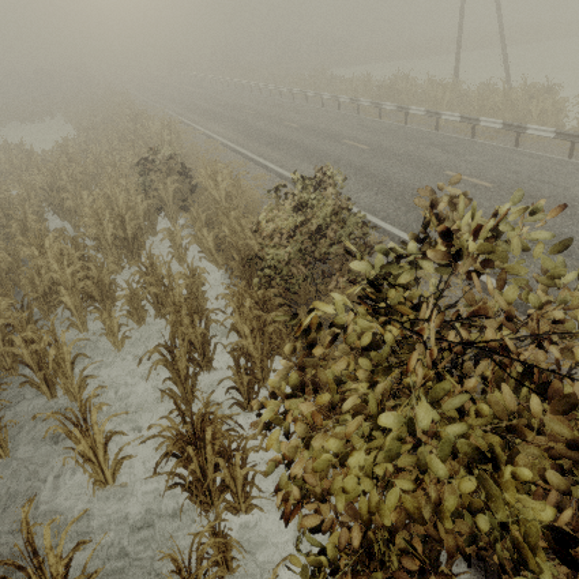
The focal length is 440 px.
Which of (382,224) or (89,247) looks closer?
(89,247)

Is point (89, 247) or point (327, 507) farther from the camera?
point (89, 247)

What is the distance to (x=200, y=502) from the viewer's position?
5.65 meters

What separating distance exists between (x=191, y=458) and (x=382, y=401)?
9.97 feet

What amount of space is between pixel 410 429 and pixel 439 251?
114 centimetres

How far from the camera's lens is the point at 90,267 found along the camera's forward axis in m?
9.55

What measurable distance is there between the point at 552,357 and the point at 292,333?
4049 millimetres

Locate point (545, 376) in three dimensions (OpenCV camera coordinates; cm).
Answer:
(177, 59, 313)

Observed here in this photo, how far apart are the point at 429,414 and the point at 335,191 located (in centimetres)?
535

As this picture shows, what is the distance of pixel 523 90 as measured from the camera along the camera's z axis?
17494mm

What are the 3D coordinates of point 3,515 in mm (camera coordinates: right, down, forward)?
(-3801, 2972, 5897)

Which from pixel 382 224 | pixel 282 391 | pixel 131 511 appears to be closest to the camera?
pixel 282 391

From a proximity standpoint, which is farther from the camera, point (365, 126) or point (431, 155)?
point (365, 126)

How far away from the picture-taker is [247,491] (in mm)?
5533

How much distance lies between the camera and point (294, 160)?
54.6ft

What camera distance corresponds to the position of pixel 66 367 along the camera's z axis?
7035 mm

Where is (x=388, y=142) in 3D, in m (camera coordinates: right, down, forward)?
(3.95, -5.92, 17.13)

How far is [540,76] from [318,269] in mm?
30789

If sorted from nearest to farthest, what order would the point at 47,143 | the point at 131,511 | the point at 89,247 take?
the point at 131,511 < the point at 89,247 < the point at 47,143

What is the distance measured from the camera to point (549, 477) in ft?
7.74

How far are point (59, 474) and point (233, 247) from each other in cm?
533
